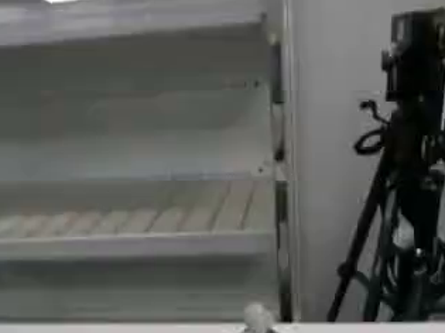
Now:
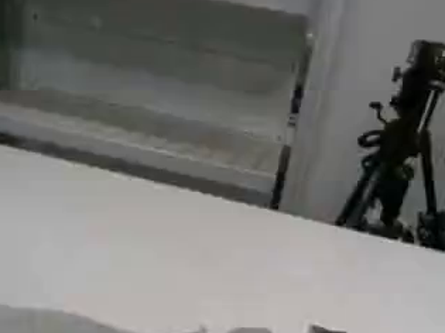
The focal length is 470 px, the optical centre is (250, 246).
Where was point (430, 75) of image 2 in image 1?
[437, 53]
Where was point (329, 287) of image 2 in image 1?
out of view
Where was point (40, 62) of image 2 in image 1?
out of view
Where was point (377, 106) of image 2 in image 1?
[371, 105]
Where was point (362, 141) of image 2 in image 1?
[359, 149]
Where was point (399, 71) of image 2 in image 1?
[389, 56]
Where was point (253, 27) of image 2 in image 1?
[195, 51]
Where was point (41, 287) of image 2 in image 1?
out of view
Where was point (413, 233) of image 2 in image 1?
out of view
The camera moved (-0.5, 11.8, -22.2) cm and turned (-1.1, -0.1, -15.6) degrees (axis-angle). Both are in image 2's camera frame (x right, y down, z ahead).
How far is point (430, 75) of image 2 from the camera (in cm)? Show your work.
In image 1: (437, 53)
Lens distortion: small
Without the rotation = (437, 53) rotated by (1.1, 0.1, 15.6) degrees = (486, 101)
Parallax in x = 486 - 430 = 56 px
Pixels from centre = 486 - 250 = 236 px
Depth = (focal length * move right - pixels from centre * move ahead) / parallax = (470 * (-0.5) - 236 * (-22.2)) / 56 = (-235 - (-5239.2)) / 56 = 5004.2 / 56 = 89.4 cm
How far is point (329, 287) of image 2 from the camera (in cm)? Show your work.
In image 1: out of view, so can't triangulate
Depth: about 46.2 cm
